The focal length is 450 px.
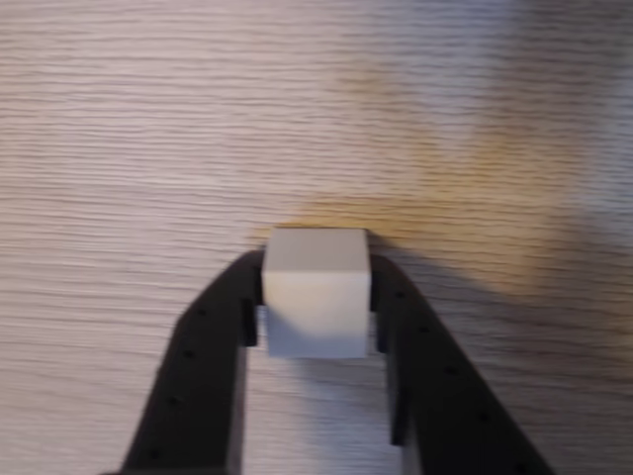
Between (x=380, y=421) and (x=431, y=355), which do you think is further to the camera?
(x=380, y=421)

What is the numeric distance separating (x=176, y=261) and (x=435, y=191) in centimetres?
8.3

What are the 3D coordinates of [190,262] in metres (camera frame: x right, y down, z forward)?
(-0.037, 0.012, 0.139)

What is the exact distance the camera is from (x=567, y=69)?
0.115 meters

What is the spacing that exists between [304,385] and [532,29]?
0.142 meters

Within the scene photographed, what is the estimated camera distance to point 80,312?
0.478 ft

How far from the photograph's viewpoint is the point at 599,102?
0.380 feet

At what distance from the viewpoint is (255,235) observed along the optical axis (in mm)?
135

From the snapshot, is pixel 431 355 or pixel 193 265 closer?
pixel 431 355

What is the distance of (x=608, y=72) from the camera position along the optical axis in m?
0.113

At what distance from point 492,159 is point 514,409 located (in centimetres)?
9.3

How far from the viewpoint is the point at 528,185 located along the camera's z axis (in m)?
0.125

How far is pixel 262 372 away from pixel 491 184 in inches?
3.89

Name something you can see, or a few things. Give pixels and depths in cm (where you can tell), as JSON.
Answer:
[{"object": "white block", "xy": [316, 293], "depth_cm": 11.6}, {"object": "desk", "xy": [149, 119]}]

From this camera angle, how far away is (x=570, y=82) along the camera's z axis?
11.6 centimetres

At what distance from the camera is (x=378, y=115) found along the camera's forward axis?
0.124 metres

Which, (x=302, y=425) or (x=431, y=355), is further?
(x=302, y=425)

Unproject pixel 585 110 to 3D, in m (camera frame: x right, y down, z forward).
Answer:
(0.088, -0.036, 0.117)
